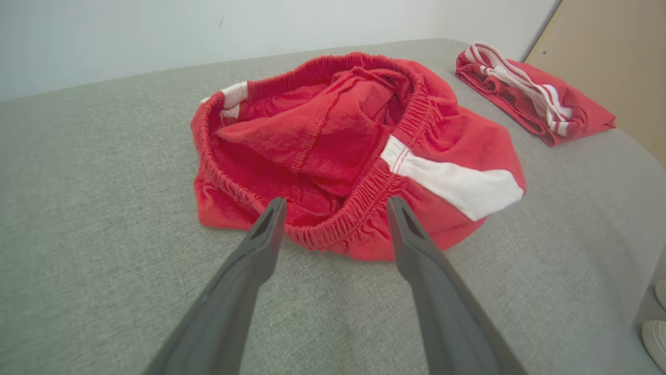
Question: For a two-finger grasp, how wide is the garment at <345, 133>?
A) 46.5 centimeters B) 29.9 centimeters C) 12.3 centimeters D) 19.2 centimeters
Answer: D

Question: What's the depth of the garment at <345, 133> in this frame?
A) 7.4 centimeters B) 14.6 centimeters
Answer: B

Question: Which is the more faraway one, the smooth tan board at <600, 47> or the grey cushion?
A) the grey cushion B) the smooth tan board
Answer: B

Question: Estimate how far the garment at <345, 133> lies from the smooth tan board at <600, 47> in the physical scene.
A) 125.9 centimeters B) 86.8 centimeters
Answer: A

